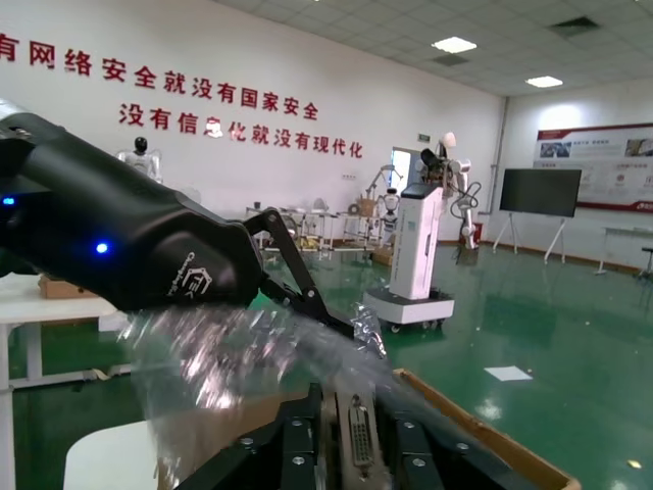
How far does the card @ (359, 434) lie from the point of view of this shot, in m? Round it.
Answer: Around 0.12 m.
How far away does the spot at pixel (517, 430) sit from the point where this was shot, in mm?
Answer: Around 2048 mm.
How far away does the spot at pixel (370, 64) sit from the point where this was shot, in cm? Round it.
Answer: Around 643 cm.
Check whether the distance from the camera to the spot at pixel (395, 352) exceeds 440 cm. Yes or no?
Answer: No.
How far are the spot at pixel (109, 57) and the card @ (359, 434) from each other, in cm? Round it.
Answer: Around 599 cm.
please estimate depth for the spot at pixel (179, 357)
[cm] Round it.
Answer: Around 17 cm.
